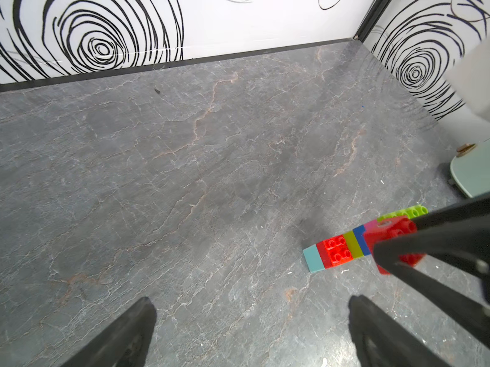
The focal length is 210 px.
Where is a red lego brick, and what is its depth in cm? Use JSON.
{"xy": [332, 249], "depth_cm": 26.3}
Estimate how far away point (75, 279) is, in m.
0.231
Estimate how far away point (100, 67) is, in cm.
38.1
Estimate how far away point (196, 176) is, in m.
0.322
